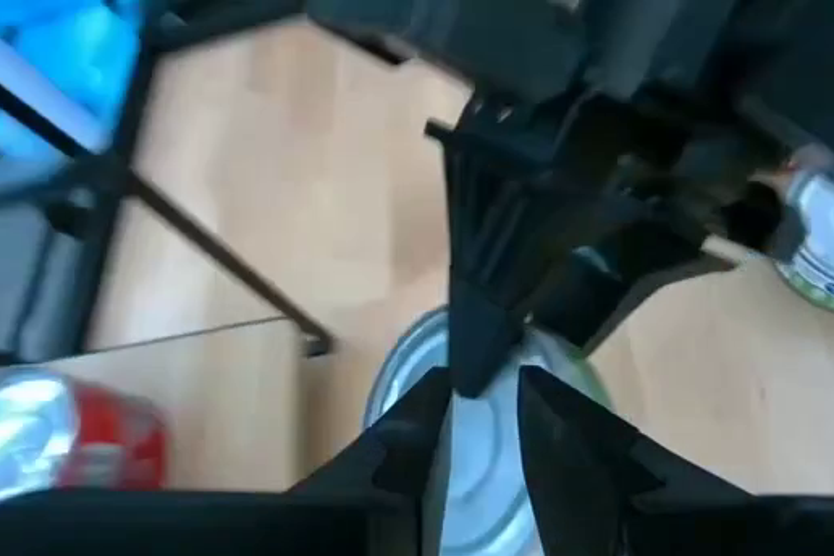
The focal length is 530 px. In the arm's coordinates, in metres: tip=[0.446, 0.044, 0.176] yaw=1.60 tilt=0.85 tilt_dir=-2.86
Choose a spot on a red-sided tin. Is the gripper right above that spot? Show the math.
Red-sided tin: at (54, 433)
Spot straight below the gripper: (561, 487)
Gap right in the picture ≈ -0.215 m
Gap up in the picture ≈ 0.016 m
Picture right, in the arm's axes = (cos(yaw), sin(yaw)) = (cos(1.60), sin(1.60)) = (-0.029, 1.000)
Picture up, in the arm's axes = (-sin(yaw), cos(yaw)) = (-1.000, -0.029)
Move = gap right * picture right + gap up * picture up = -0.215 * (-0.029, 1.000) + 0.016 * (-1.000, -0.029) = (-0.010, -0.215) m
Target = tip + move = (0.446, 0.044) + (-0.010, -0.215) = (0.436, -0.171) m
Distance to move = sqrt((-0.010)^2 + (-0.215)^2) = 0.215 m
Lined up (within 0.02 m)? 0.215 >= 0.02, so no
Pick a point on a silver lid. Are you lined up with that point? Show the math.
Silver lid: at (4, 450)
Spot straight below the gripper: (561, 487)
Gap right in the picture ≈ -0.243 m
Gap up in the picture ≈ 0.011 m
Picture right, in the arm's axes = (cos(yaw), sin(yaw)) = (cos(1.60), sin(1.60)) = (-0.029, 1.000)
Picture up, in the arm's axes = (-sin(yaw), cos(yaw)) = (-1.000, -0.029)
Move = gap right * picture right + gap up * picture up = -0.243 * (-0.029, 1.000) + 0.011 * (-1.000, -0.029) = (-0.004, -0.243) m
Target = tip + move = (0.446, 0.044) + (-0.004, -0.243) = (0.442, -0.199) m
Distance to move = sqrt((-0.004)^2 + (-0.243)^2) = 0.243 m
Lined up (within 0.02 m)? 0.243 >= 0.02, so no
